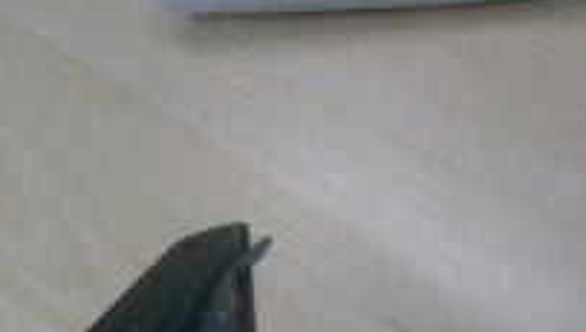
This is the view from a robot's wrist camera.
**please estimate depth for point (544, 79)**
around 0.153 m

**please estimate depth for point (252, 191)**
around 0.163 m

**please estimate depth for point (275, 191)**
around 0.161 m

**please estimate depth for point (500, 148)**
around 0.146 m

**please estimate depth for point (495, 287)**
around 0.128 m

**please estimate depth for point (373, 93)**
around 0.168 m

